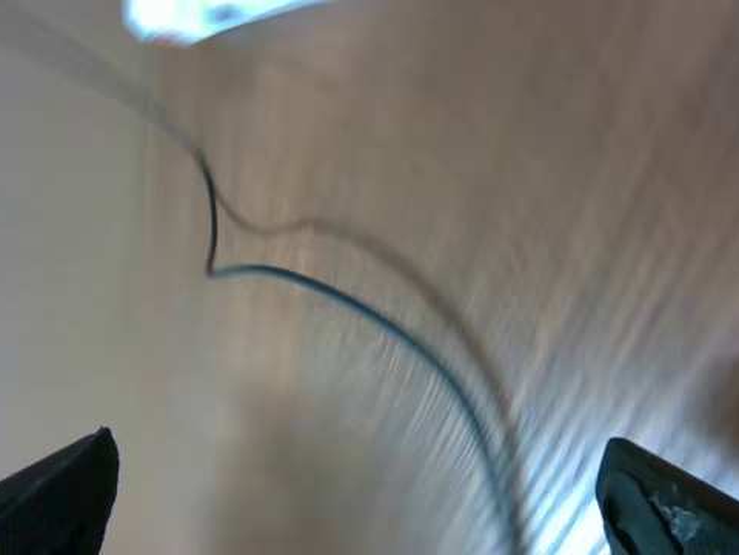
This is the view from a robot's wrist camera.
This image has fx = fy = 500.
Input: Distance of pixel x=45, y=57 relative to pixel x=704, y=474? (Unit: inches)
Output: 22.5 inches
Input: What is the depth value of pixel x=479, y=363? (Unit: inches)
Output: 6.0 inches
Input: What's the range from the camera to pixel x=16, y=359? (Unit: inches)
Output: 22.2 inches
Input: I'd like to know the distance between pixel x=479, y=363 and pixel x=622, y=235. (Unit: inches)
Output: 2.3 inches
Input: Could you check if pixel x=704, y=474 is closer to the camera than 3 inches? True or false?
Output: False
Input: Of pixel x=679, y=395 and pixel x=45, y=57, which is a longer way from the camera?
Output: Pixel x=45, y=57
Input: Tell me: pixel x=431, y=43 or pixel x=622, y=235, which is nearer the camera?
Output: Pixel x=622, y=235
